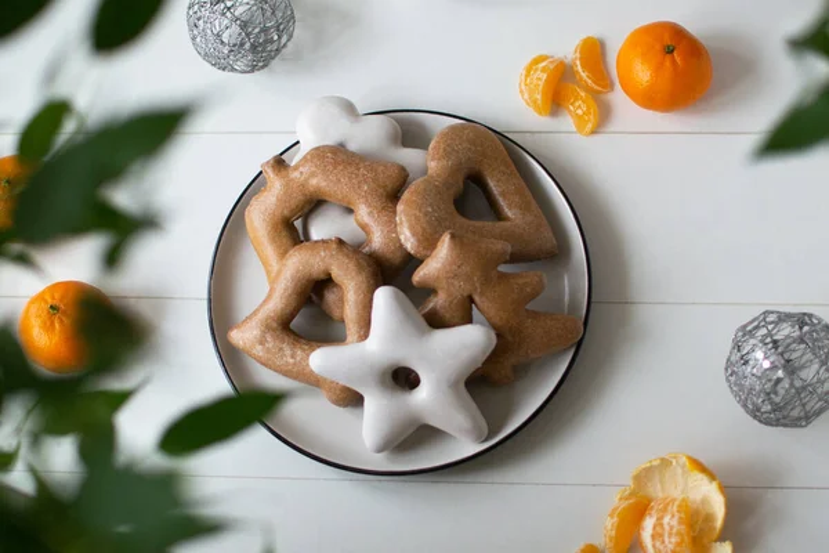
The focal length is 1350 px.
i need the depth for the white iced star cookie at 416,355
Use a full sentence. -> The camera depth at the white iced star cookie at 416,355 is 778mm.
Please determine how far apart the whole mandarin orange at 663,67 and the peeled mandarin peel at 688,487 are. Use a full sentence. -> The actual distance between the whole mandarin orange at 663,67 and the peeled mandarin peel at 688,487 is close to 255mm.
How far does the camera sit from point 803,208? Use a full sentence. -> By my estimate, point 803,208 is 843mm from the camera.
Can you measure the white iced star cookie at 416,355 to the plate with cookies at 398,288? Use a full sentence. -> The straight-line distance between the white iced star cookie at 416,355 and the plate with cookies at 398,288 is 67mm.
I'd like the distance from the camera to the white plate at 340,423. Use a full sentence. -> From the viewpoint of this photo, the white plate at 340,423 is 819mm away.
Please tell me the depth of the plate with cookies at 398,288 as seen from the camera. Use a full sentence. -> The distance from the camera to the plate with cookies at 398,288 is 831mm.
